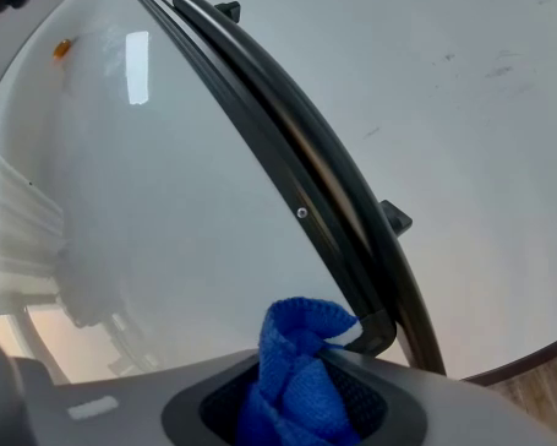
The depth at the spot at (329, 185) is 9.3cm.
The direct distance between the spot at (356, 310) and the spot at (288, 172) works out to 8.8cm.
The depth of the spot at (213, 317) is 10.0cm.
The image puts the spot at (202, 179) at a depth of 10.3cm.
